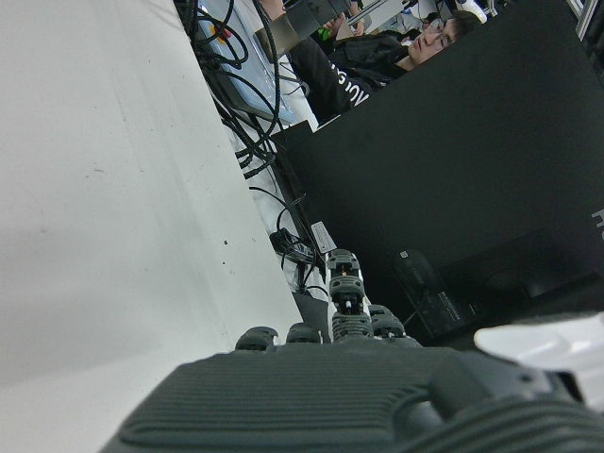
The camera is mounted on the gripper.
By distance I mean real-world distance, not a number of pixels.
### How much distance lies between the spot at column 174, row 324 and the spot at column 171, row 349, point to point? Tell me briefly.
Roughly 0.018 meters.

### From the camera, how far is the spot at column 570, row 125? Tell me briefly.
Roughly 0.431 meters from the viewpoint.

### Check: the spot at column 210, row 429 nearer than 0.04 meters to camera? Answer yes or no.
no

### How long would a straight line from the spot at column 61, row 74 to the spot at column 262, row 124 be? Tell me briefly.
Just about 0.376 meters.

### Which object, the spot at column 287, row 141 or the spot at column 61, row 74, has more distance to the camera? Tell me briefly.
Probably the spot at column 287, row 141.

